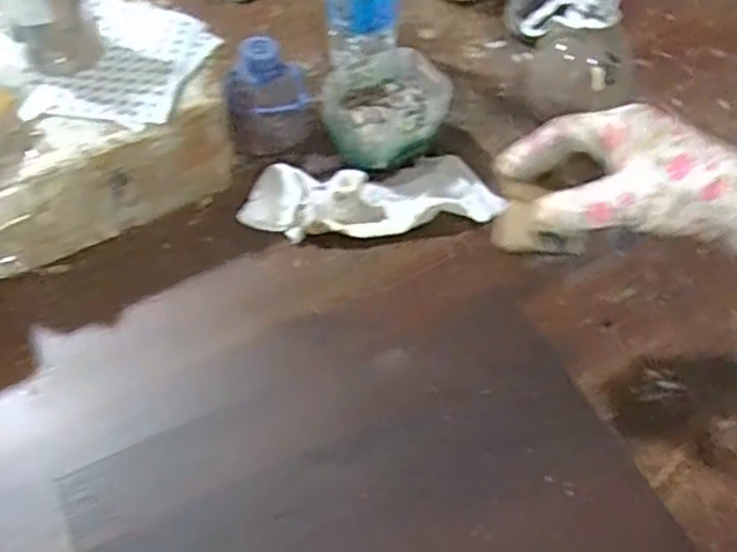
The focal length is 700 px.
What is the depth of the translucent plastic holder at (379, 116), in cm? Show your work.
Opposite edges: (321, 98), (452, 98)
Actual size ≈ 11.9 cm
Apparent size = 452 - 321 = 131 px
Distance = focal length · actual size / apparent size = 700 · 11.9 / 131 = 63.6 cm
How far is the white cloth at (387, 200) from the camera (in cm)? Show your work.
Opposite edges: (236, 216), (505, 202)
Actual size ≈ 23.2 cm
Apparent size = √((505 - 236)² + (216 - 202)²) = 269 px
Distance = focal length · actual size / apparent size = 700 · 23.2 / 269 = 60.4 cm
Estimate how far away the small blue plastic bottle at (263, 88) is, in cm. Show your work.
Opposite edges: (268, 36), (268, 156)
Actual size ≈ 10.9 cm
Apparent size = 156 - 36 = 120 px
Distance = focal length · actual size / apparent size = 700 · 10.9 / 120 = 63.6 cm
